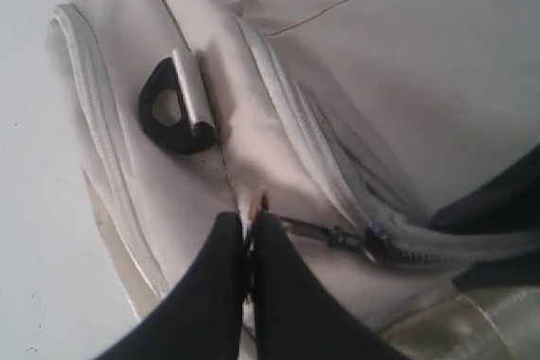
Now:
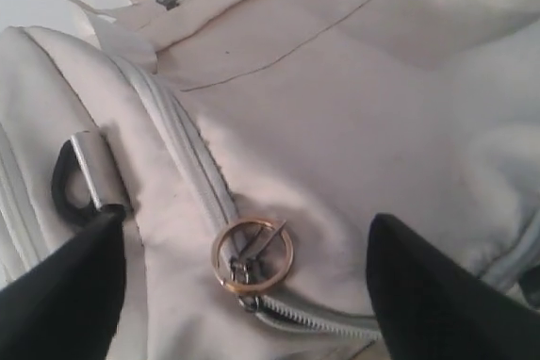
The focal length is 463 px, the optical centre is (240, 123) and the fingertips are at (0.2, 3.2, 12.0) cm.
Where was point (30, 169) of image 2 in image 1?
[120, 83]
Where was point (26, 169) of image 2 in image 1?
[116, 83]
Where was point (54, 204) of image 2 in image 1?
[140, 119]
